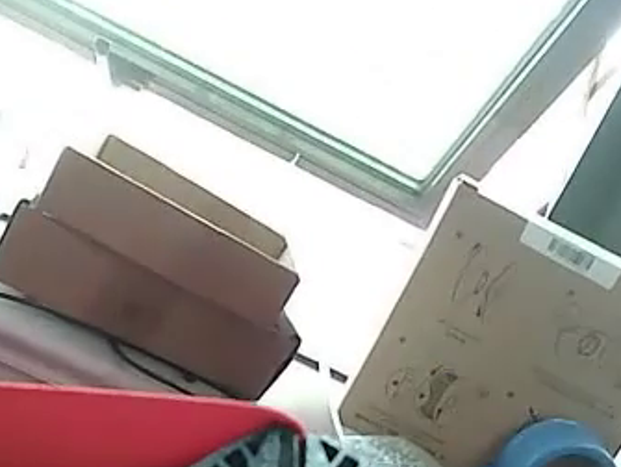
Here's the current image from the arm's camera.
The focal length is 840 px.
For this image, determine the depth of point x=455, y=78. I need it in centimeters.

56 centimeters

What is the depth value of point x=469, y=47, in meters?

0.55 meters

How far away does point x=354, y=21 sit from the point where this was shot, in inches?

22 inches

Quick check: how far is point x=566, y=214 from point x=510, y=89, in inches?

4 inches

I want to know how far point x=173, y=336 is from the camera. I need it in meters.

0.41 meters

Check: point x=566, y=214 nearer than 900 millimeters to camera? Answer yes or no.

yes

